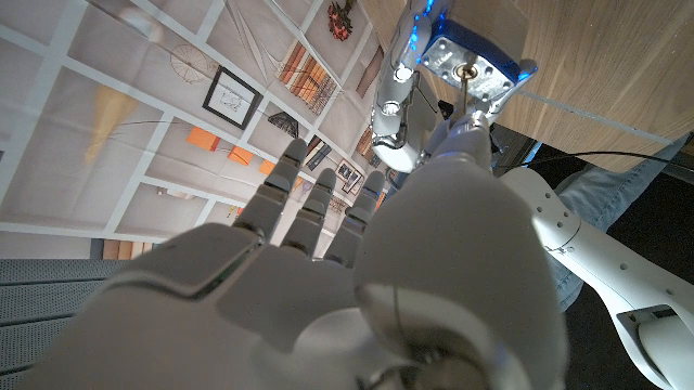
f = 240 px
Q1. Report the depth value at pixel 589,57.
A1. 412 mm.

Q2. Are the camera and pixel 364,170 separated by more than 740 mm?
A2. Yes.

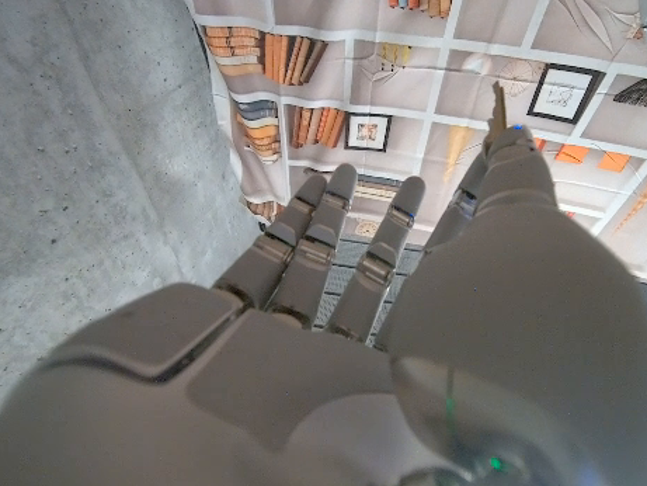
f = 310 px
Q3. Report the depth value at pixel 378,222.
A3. 962 mm.

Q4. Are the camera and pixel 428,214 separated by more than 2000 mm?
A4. No.

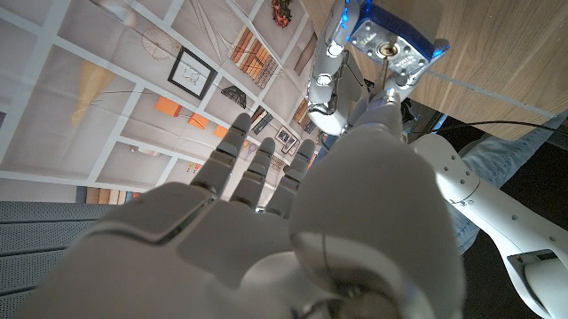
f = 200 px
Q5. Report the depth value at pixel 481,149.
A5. 1329 mm.

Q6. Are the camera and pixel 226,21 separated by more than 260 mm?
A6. Yes.

